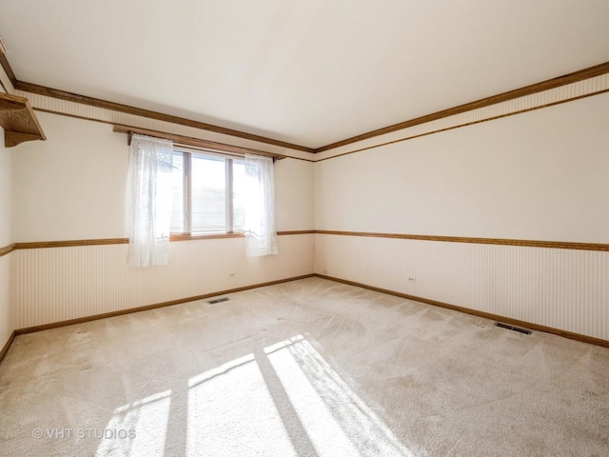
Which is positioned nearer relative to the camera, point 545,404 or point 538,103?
point 545,404

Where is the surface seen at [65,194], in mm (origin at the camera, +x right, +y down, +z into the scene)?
(-2650, -374, 3084)

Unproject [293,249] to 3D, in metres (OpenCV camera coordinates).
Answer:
(-0.21, 0.40, 5.27)

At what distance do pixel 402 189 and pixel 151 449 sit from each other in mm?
3929

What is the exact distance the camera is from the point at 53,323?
119 inches

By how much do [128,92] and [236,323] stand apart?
281 centimetres

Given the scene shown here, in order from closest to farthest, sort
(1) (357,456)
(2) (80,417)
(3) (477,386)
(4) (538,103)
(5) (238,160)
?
(1) (357,456), (2) (80,417), (3) (477,386), (4) (538,103), (5) (238,160)

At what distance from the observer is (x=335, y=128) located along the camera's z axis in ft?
14.0

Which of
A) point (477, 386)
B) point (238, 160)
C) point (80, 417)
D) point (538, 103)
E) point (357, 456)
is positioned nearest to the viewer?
point (357, 456)

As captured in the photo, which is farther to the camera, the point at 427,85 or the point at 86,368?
the point at 427,85

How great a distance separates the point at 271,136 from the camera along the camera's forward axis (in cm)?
468

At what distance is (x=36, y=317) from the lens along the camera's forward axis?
2939 mm

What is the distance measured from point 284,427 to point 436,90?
341 cm

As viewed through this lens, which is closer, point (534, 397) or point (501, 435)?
point (501, 435)

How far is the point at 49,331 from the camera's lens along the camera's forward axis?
2.93 metres

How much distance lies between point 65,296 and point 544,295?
517 cm

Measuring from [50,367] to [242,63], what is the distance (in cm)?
298

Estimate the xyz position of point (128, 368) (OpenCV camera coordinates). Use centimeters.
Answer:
(-139, 111, 220)

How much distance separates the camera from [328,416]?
167 cm

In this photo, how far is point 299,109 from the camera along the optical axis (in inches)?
139

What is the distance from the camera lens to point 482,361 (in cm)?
232

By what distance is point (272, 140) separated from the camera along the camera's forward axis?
15.8 ft

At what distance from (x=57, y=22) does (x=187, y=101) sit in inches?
52.7
